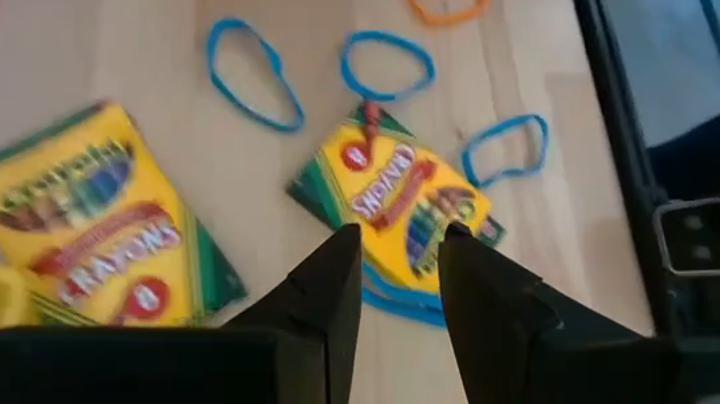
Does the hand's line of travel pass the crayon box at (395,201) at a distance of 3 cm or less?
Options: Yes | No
No
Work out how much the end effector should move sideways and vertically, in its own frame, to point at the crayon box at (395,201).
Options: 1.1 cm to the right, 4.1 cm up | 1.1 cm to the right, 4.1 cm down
1.1 cm to the right, 4.1 cm down
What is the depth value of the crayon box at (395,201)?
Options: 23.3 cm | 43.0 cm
23.3 cm
